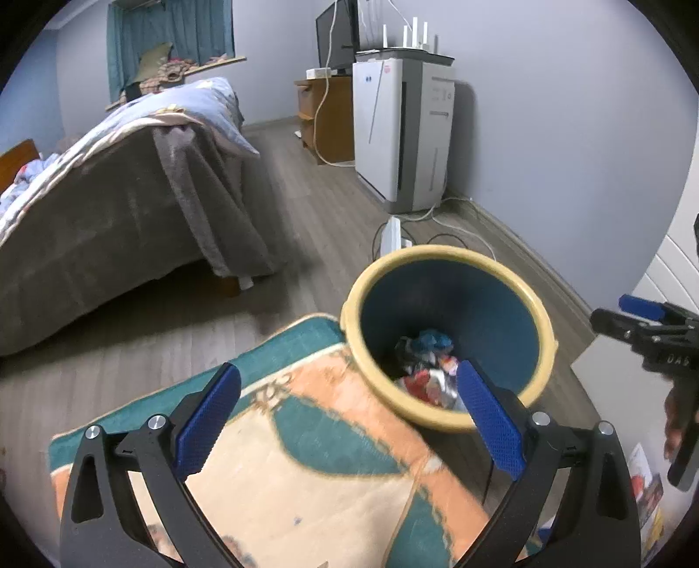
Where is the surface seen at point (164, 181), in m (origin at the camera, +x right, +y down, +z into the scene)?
(-0.376, -0.217, 0.420)

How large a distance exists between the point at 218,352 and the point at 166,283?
366 millimetres

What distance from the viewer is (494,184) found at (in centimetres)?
74.8

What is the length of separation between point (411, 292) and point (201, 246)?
0.403m

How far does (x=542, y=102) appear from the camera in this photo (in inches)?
17.15

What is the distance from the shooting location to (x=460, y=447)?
15.65 inches

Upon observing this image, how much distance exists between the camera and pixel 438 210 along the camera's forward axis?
96.6 centimetres

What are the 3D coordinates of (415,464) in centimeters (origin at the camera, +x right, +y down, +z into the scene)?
(5.8, 15.5, 19.7)

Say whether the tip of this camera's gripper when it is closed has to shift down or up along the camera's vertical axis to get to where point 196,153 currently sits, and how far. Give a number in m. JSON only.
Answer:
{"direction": "up", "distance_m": 0.297}

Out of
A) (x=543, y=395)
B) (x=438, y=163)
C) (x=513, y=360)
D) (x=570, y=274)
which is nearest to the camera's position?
(x=513, y=360)

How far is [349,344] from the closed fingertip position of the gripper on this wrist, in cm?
13.6

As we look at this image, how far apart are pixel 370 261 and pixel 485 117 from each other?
615 millimetres

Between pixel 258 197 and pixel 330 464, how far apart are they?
1.121 metres

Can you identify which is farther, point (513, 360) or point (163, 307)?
point (163, 307)

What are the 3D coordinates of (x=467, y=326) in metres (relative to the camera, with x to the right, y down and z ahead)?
(0.200, 0.064, 0.426)

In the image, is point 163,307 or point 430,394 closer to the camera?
point 430,394

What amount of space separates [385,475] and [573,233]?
712mm

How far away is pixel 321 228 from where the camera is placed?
890 millimetres

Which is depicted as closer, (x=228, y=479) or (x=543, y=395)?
(x=228, y=479)

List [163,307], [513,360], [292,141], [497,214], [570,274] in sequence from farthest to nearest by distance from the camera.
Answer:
[292,141]
[497,214]
[163,307]
[570,274]
[513,360]

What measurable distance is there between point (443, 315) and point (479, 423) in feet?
1.208

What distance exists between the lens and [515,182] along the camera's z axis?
658 millimetres

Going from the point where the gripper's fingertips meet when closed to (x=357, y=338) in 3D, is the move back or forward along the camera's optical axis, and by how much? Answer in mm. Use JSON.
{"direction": "forward", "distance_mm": 137}

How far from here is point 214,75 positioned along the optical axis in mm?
1829

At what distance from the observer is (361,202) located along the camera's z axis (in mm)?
1020

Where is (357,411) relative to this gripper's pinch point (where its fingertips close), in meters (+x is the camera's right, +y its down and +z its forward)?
(0.007, 0.082, 0.107)

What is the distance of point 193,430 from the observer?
0.066 m
